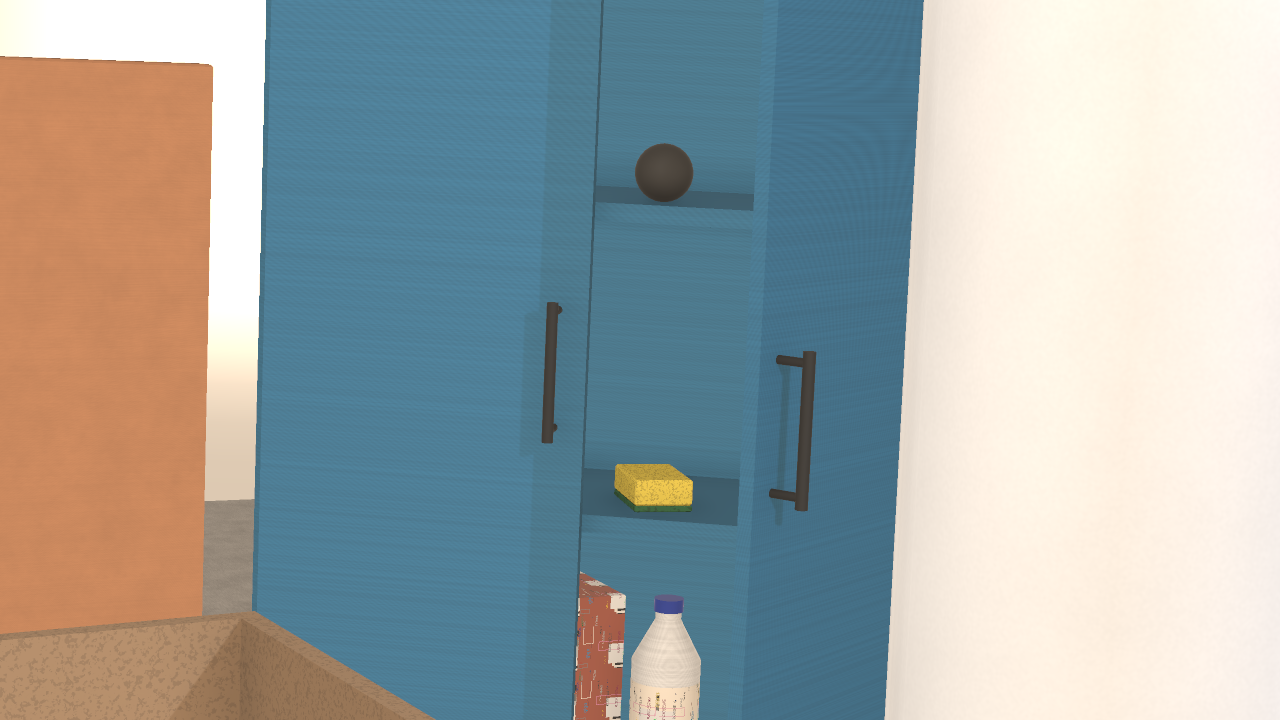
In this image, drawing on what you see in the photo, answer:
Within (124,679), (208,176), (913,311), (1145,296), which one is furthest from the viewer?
(208,176)

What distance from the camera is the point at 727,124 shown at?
8.260 ft

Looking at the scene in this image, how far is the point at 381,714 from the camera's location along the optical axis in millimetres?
833

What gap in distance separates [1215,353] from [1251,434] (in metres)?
0.014

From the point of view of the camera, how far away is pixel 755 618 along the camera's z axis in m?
2.035

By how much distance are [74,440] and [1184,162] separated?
12.358 feet

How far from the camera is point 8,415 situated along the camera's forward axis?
12.850 feet

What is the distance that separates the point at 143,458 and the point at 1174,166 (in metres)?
3.793

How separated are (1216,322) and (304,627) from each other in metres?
2.098

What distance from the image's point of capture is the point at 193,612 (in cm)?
409.5

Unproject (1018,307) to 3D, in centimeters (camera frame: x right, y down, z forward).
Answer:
(5.5, -0.8, 35.3)

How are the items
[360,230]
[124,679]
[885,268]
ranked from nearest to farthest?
[124,679]
[885,268]
[360,230]

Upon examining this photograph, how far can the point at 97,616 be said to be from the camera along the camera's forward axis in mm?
4026

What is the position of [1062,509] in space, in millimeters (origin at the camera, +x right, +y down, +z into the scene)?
(62, 22, 352)

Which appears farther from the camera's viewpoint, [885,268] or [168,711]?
[885,268]

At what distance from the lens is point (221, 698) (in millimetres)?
943

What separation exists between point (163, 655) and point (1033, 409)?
63.2 cm

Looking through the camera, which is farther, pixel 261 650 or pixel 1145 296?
pixel 261 650

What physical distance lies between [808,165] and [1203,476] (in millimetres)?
1685

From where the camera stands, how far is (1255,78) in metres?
0.341

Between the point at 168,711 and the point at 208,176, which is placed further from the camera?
the point at 208,176

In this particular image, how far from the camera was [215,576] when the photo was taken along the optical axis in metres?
4.717

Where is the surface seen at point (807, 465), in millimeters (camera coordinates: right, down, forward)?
(139, 88, 2008)
